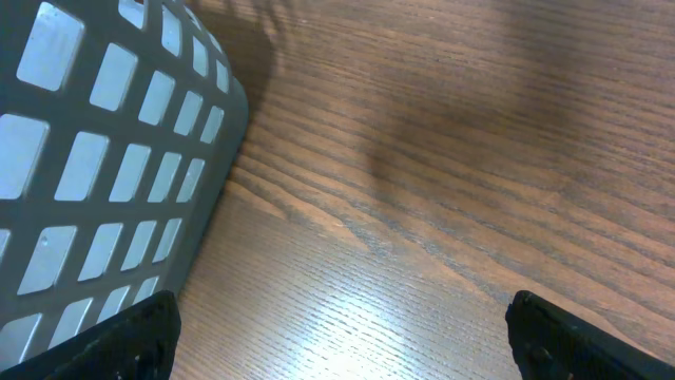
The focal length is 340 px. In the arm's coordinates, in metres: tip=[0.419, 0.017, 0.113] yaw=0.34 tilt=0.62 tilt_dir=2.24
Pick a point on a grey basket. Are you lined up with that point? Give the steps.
Grey basket: pixel (122, 98)
Spot straight below the gripper: (381, 269)
Offset right in the image ≈ -0.079 m
Offset up in the image ≈ 0.068 m
Image right, in the arm's axes = (cos(yaw), sin(yaw)) = (cos(0.34), sin(0.34)) = (0.943, 0.333)
Image up, in the arm's axes = (-sin(yaw), cos(yaw)) = (-0.333, 0.943)
Move = offset right × image right + offset up × image up = -0.079 × (0.943, 0.333) + 0.068 × (-0.333, 0.943) = (-0.097, 0.038) m
Goal = tip + move = (0.419, 0.017) + (-0.097, 0.038) = (0.322, 0.055) m
Distance to move = √((-0.097)² + 0.038²) = 0.104 m
Lined up (within 0.02 m)? 0.104 ≥ 0.02, so no
